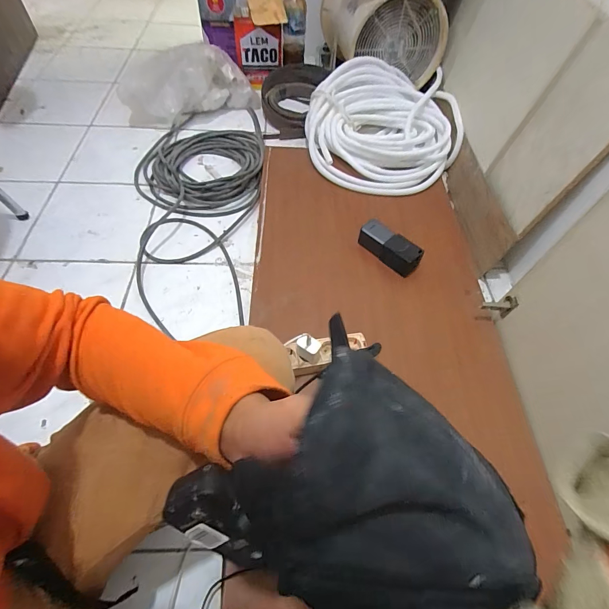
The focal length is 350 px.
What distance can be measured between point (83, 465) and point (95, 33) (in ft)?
7.454

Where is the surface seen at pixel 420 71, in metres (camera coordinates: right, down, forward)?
(0.424, -0.855, 1.269)

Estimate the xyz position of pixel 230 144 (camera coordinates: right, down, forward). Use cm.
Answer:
(-25.3, -54.3, 117.7)

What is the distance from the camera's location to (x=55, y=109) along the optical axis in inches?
51.01

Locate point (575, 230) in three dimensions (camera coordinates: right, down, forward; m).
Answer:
(0.464, -0.127, 0.593)

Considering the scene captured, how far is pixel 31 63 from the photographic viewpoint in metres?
1.467

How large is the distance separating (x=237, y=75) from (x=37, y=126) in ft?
2.406

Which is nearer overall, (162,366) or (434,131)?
(162,366)

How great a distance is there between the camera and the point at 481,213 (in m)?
0.902

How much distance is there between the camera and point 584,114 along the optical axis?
679 millimetres

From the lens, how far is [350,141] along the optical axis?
42.18 inches

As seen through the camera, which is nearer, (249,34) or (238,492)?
(238,492)

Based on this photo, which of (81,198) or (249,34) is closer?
(81,198)

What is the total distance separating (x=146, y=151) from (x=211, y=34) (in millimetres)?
590

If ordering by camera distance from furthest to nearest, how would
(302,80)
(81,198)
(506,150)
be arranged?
(302,80)
(81,198)
(506,150)

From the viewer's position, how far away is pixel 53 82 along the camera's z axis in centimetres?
141.0

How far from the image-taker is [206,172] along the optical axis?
1128 mm

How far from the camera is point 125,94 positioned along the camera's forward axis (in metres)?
1.264

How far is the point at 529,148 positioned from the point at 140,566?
1148 mm

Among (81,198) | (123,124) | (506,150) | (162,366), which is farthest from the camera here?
(123,124)

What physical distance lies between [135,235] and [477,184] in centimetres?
94.8

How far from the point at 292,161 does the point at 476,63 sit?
0.668 metres

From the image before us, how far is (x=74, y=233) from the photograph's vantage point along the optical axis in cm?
96.0
